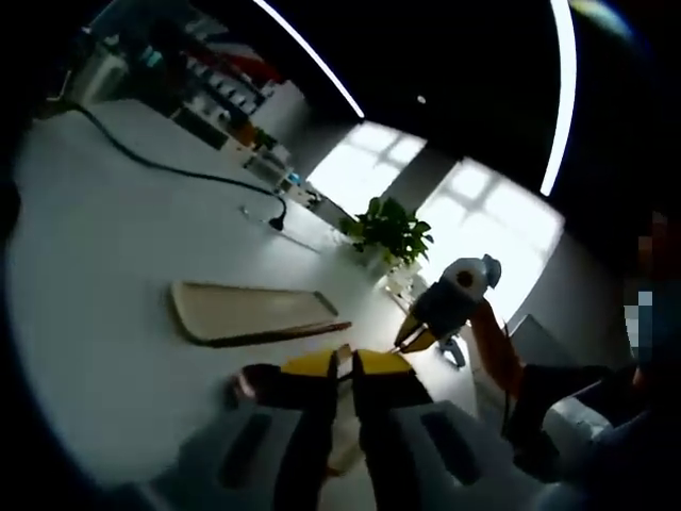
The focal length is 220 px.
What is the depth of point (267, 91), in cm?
357.9
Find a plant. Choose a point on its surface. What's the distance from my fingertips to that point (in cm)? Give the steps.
Where the fingertips would meet: pixel (342, 338), depth: about 12.4 cm
Plant: pixel (386, 226), depth: about 102.6 cm
Ahead = object depth - fingertip depth = 102.6 - 12.4 = 90.2 cm
Right of the fingertips: about 18.8 cm
Down from the fingertips: about -17.3 cm
Total distance = sqrt(ahead^2 + right^2 + down^2) = sqrt(90.2^2 + 18.8^2 + (-17.3)^2) = 93.7 cm
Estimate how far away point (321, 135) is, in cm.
446.6
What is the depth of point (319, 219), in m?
1.27
